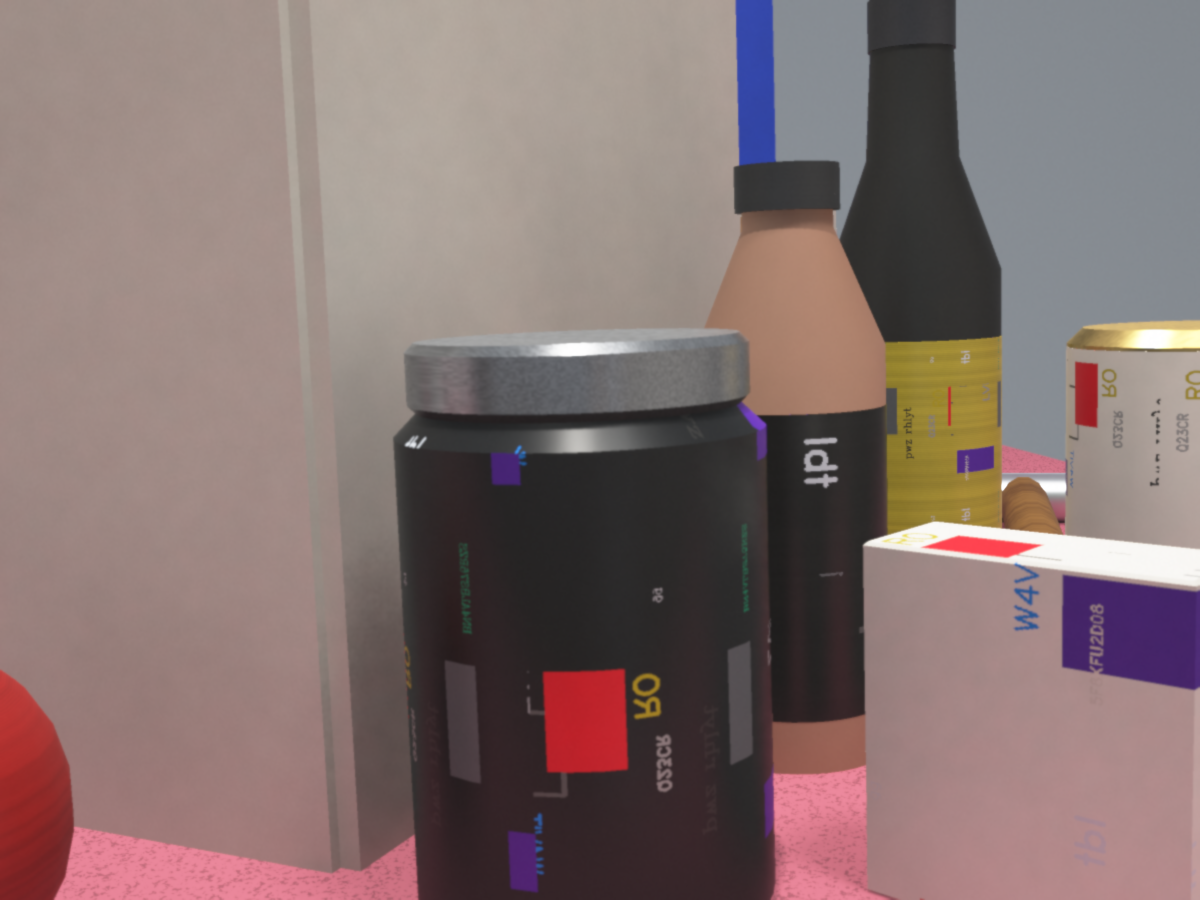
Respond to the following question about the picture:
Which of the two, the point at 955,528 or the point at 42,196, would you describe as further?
the point at 42,196

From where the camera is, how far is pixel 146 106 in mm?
328

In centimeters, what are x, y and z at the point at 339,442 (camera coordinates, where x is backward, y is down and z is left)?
(-32.2, -0.2, 6.1)

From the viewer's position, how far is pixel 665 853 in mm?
272

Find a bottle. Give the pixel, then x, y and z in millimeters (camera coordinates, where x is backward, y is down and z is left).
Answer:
[811, 449], at (-376, 0, -57)

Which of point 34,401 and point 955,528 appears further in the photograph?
point 34,401

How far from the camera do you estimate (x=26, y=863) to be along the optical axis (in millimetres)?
260

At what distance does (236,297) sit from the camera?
12.73 inches

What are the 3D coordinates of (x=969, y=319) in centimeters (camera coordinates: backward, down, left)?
(-46.3, -4.4, -12.4)

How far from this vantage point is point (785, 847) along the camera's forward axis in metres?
0.34

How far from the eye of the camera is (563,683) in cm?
26.5

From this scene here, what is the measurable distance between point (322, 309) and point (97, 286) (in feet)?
0.21

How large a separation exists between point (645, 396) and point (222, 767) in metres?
0.16

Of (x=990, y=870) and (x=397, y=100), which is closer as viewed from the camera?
(x=990, y=870)

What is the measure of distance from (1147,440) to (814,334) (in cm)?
8.9

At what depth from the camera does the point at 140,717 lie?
353mm

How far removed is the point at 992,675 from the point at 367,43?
0.20 meters

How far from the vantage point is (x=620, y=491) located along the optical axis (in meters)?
0.26
